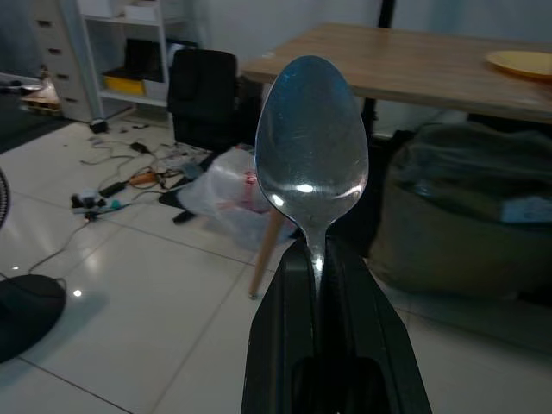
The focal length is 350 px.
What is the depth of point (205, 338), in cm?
91.8
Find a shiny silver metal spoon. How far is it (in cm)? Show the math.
Pixel: (311, 148)
Endpoints: (257, 175), (367, 175)
Apparent size = 367 - 257 = 110 px
True size ≈ 3.7 cm
Distance = focal length × true size / apparent size = 350 × 3.7 / 110 = 11.8 cm
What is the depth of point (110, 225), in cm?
126.3
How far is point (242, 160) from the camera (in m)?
1.275
